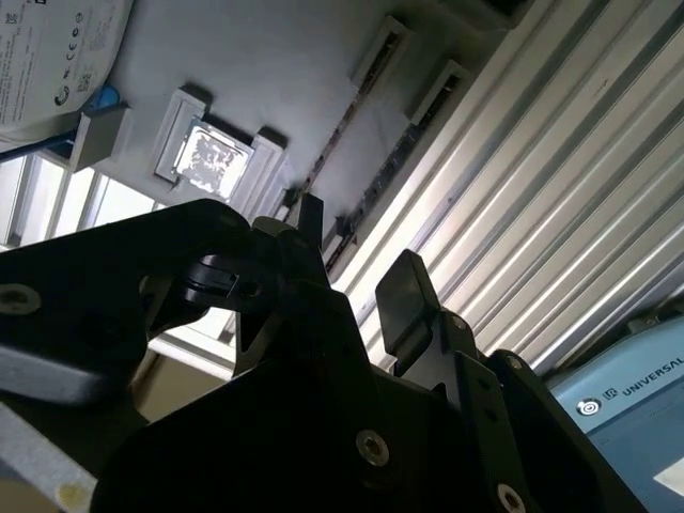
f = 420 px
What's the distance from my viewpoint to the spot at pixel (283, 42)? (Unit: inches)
~8.7 in
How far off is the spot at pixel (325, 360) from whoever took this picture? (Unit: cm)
~7.5 cm
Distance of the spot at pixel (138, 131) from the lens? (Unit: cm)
~24.4 cm
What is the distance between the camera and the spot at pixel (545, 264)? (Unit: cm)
~29.2 cm
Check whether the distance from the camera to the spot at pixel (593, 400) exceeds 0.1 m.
yes
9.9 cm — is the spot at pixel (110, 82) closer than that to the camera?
no
